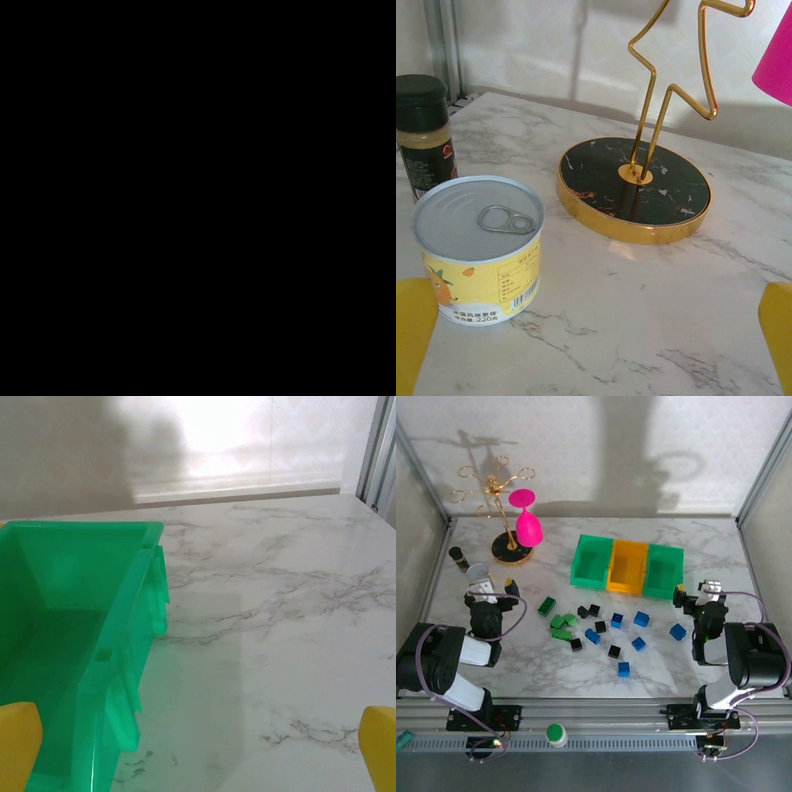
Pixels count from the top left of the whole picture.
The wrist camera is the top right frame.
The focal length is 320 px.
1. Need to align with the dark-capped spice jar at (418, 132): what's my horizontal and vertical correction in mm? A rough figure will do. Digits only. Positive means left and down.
(+124, -3)
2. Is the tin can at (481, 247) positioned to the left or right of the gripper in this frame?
left
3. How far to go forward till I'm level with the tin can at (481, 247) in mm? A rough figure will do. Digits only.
67
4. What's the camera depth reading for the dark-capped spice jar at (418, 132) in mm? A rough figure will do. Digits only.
219
